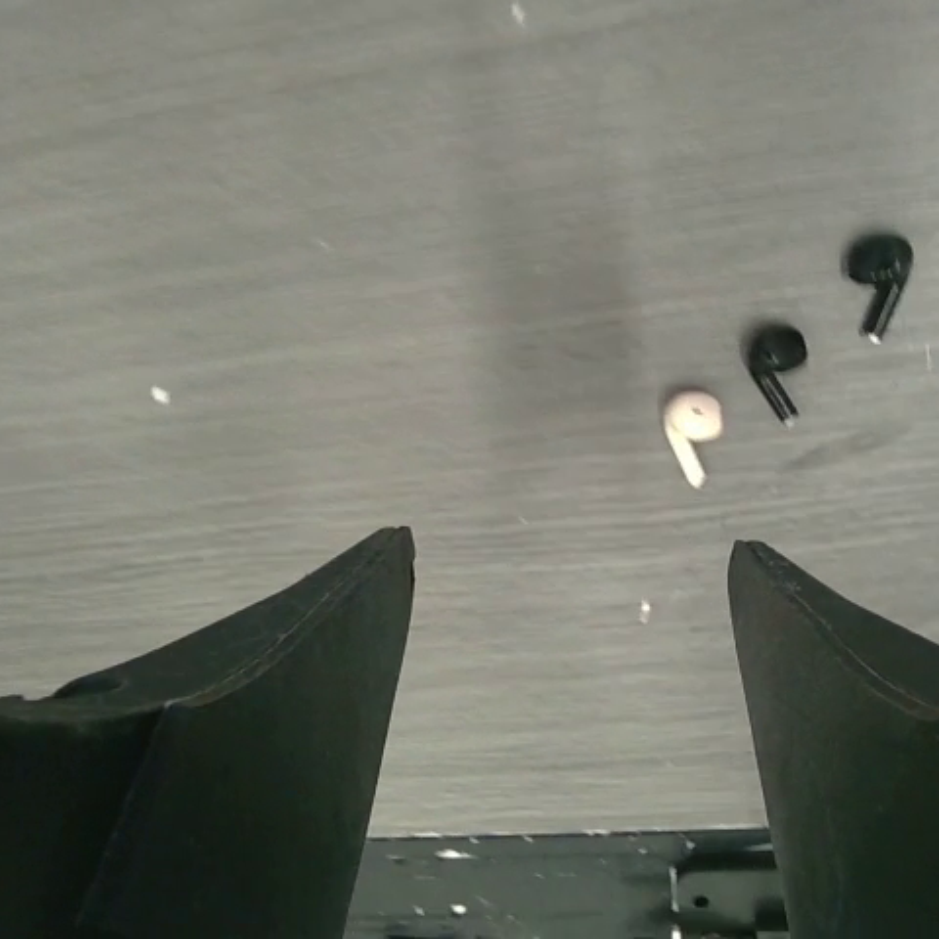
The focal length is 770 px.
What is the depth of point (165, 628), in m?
0.292
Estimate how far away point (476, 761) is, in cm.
29.6
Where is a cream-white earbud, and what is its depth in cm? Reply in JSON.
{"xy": [693, 411], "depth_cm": 24.6}
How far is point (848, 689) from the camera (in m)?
0.084
